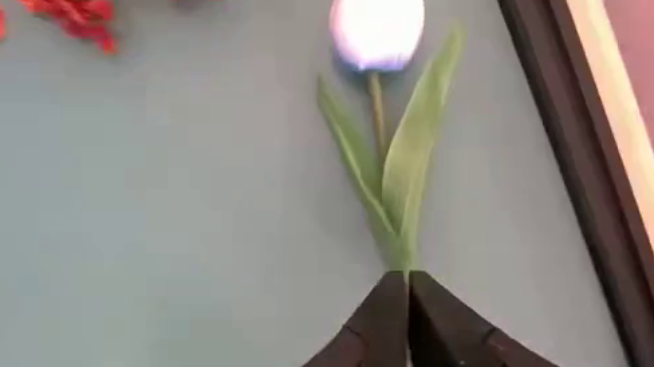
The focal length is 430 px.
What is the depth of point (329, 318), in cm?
19.2
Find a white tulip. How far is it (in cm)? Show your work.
Position in the image: (377, 8)
Edges: (330, 22), (422, 22)
Apparent size = 422 − 330 = 92 px
Real size ≈ 3.5 cm
Distance from the camera = focal length × real size ÷ apparent size = 430 × 3.5 ÷ 92 = 16.4 cm
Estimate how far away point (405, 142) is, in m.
0.17
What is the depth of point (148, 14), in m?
0.18
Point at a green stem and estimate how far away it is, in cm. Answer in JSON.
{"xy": [374, 81], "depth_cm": 18.0}
